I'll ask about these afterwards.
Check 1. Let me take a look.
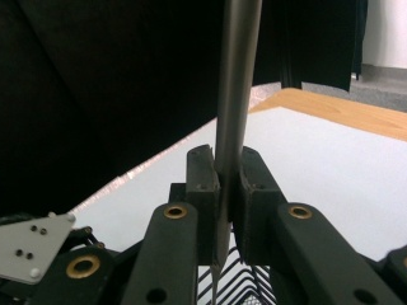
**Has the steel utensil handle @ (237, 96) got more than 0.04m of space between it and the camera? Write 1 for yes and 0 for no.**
1

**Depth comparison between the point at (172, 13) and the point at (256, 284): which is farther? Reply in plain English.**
I think the point at (172, 13).

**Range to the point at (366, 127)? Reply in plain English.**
Roughly 0.420m from the viewpoint.

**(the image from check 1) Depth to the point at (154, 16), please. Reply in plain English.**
Roughly 1.108m.

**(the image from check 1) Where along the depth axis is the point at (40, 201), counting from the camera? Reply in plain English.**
Maybe 1.090m.

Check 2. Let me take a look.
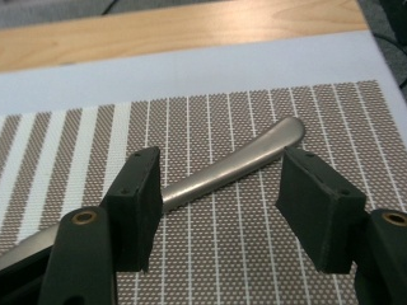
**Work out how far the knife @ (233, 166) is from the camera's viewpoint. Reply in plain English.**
I'd estimate 0.146m.

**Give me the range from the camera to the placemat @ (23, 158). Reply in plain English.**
Maybe 0.171m.

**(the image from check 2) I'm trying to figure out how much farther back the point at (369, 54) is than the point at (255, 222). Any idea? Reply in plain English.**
by 0.043m

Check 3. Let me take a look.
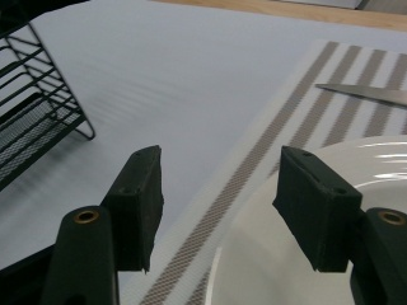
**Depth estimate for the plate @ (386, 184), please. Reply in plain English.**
Roughly 0.173m.

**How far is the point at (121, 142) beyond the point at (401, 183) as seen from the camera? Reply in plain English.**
The point at (121, 142) sits 0.082m further back.

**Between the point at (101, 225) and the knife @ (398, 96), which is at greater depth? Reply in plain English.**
I think the knife @ (398, 96).

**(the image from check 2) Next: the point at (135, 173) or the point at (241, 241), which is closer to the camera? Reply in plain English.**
the point at (135, 173)

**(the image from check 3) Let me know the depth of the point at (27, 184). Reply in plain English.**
Roughly 0.236m.

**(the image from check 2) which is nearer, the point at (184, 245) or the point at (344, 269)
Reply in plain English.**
Should be the point at (344, 269).

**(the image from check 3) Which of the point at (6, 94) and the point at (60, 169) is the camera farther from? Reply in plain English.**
The more distant is the point at (6, 94).

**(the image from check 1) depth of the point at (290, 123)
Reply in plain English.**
Approximately 0.446m.

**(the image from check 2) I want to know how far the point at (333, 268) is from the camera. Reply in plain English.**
Approximately 0.075m.

